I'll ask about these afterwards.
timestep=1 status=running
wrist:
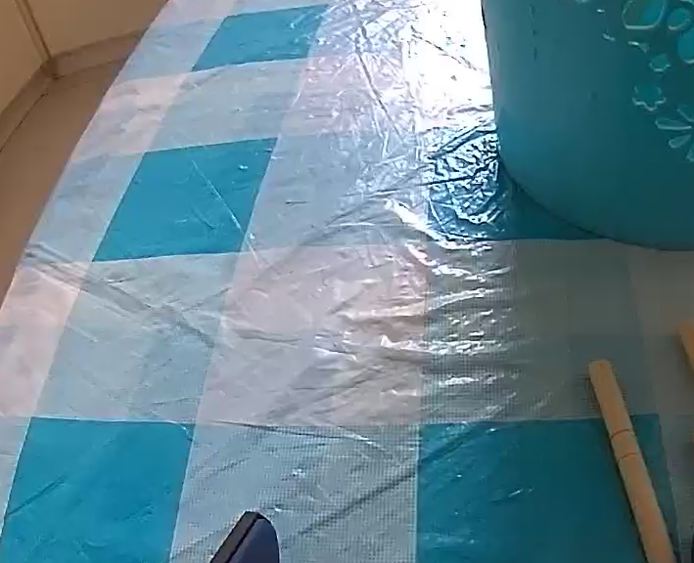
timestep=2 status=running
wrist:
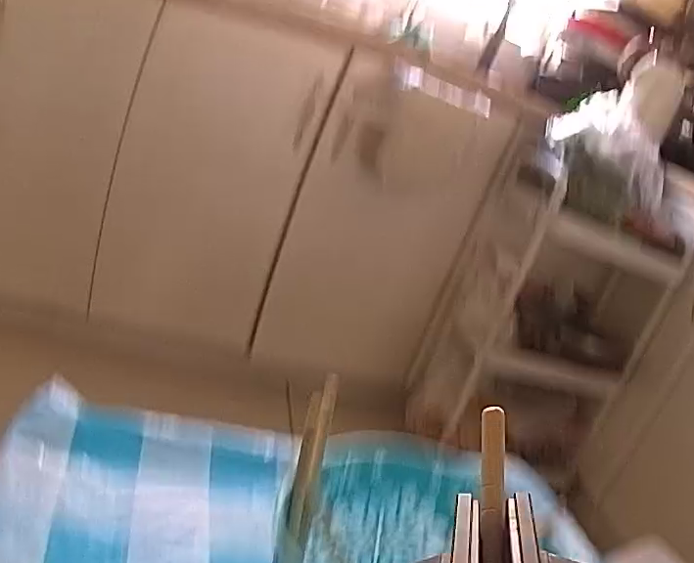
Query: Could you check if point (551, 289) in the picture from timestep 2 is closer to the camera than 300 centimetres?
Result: yes
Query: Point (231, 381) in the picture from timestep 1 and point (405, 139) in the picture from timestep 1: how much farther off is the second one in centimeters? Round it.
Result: 5 centimetres
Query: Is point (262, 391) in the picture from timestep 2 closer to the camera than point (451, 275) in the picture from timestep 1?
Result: no
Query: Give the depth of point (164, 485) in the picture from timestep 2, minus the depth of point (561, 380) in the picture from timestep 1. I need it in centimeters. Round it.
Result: 28 centimetres
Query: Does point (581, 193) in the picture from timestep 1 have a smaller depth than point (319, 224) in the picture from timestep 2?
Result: yes
